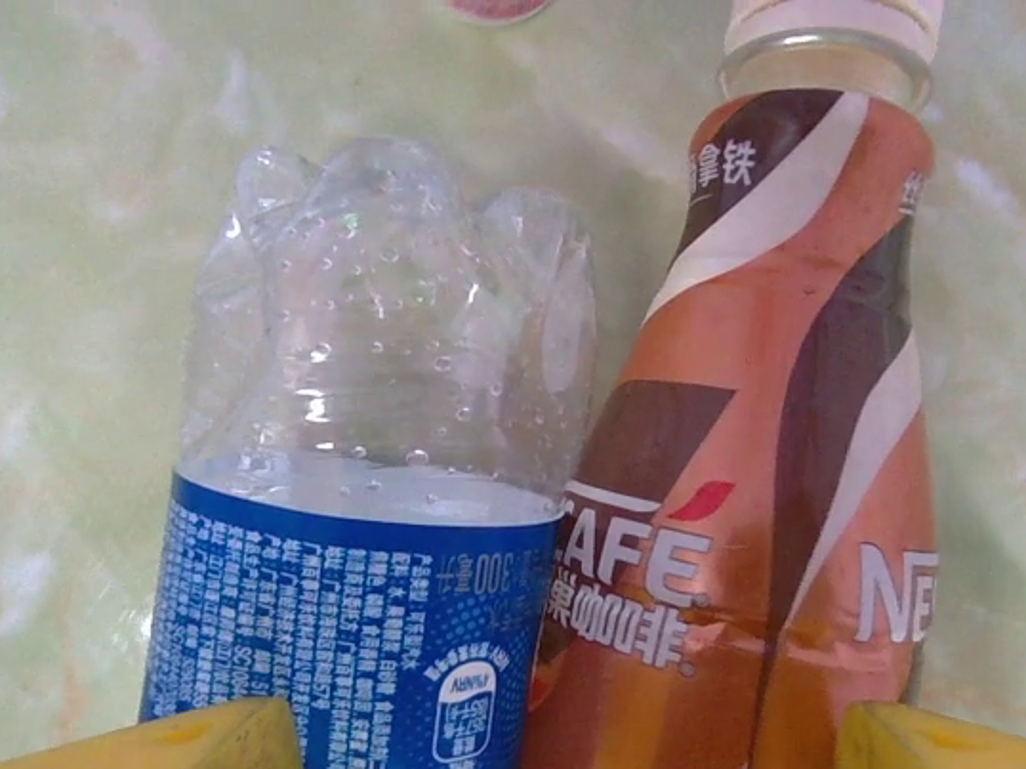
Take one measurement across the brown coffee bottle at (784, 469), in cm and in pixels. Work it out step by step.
Real size ≈ 4.6 cm
Edge pixels: (592, 433), (932, 497)
Size in the image = √((932 − 592)² + (497 − 433)²) = 346 px
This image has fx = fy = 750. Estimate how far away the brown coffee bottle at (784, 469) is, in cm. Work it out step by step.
Distance = focal length × real size ÷ size in the image = 750 × 4.6 ÷ 346 = 10.0 cm
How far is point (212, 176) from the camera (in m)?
0.142
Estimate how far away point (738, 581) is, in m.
0.090
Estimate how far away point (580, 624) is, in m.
0.098
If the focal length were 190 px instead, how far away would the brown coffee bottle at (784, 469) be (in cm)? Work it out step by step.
Distance = focal length × real size ÷ size in the image = 190 × 4.6 ÷ 346 = 2.5 cm
